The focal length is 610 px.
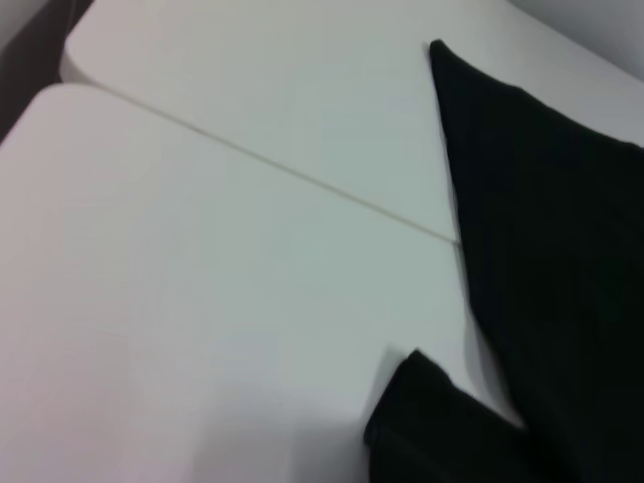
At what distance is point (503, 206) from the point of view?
17.45 inches

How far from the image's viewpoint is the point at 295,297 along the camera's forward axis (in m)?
0.296

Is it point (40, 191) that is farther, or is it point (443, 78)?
point (443, 78)

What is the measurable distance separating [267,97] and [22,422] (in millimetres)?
258

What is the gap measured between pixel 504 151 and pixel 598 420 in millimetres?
240

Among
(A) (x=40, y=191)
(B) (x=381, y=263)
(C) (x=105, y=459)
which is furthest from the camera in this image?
(B) (x=381, y=263)

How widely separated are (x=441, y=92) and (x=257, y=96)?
7.88 inches

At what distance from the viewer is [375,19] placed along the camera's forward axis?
0.569m

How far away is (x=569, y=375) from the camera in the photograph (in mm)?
350

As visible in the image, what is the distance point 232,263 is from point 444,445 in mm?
127

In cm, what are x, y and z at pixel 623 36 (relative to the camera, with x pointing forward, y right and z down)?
(86.3, 43.0, -29.1)

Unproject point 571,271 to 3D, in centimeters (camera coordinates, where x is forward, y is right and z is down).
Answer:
(42.7, 17.7, 1.8)

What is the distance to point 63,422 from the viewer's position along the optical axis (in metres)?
0.207

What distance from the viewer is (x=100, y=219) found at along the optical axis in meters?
0.270

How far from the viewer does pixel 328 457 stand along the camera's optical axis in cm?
24.7

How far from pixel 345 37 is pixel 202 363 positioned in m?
0.353

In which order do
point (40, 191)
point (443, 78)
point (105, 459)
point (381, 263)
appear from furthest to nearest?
point (443, 78), point (381, 263), point (40, 191), point (105, 459)

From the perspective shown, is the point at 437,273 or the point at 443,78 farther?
the point at 443,78

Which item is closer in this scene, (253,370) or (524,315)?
(253,370)

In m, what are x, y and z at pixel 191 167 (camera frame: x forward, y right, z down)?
(0.321, -0.065, -0.040)

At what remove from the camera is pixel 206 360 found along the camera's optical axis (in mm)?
250

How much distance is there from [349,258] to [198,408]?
0.130 m

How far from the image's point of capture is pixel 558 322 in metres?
0.382
